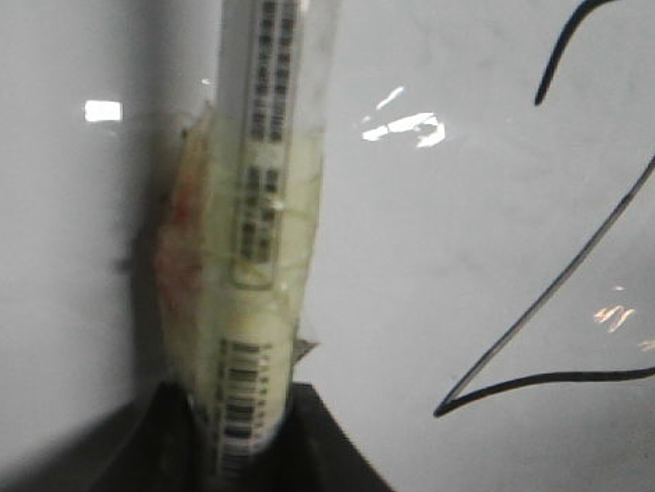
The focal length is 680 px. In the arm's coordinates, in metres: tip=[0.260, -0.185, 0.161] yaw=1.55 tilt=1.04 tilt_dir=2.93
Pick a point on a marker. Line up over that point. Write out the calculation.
Marker: pixel (258, 282)
Where the gripper would land: (235, 433)
Offset right in the picture ≈ -0.011 m (measured parallel to the ground, though from here the point appears right of the landing spot)
Offset up in the picture ≈ 0.005 m
Picture right, in the arm's axes = (cos(yaw), sin(yaw)) = (cos(1.55), sin(1.55)) = (0.021, 1.000)
Picture up, in the arm's axes = (-sin(yaw), cos(yaw)) = (-1.000, 0.021)
Move = offset right · picture right + offset up · picture up = -0.011 · (0.021, 1.000) + 0.005 · (-1.000, 0.021) = (-0.005, -0.011) m
Target = tip + move = (0.260, -0.185) + (-0.005, -0.011) = (0.255, -0.196) m
Distance to move = √((-0.005)² + (-0.011)²) = 0.012 m
Lined up before moving (within 0.02 m)? 0.012 < 0.02, so yes
